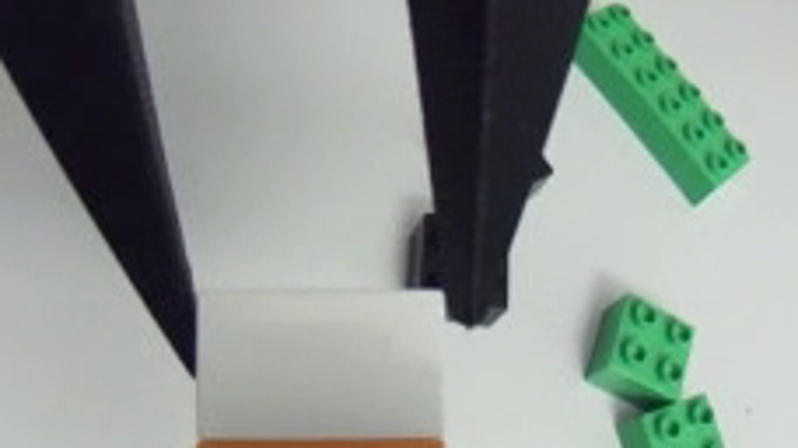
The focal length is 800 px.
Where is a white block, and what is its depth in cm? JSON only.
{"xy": [320, 362], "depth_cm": 9.9}
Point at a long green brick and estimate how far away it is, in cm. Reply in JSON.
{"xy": [656, 99], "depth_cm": 31.7}
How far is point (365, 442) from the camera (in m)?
0.10
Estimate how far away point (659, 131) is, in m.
0.32
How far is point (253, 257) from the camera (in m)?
0.28
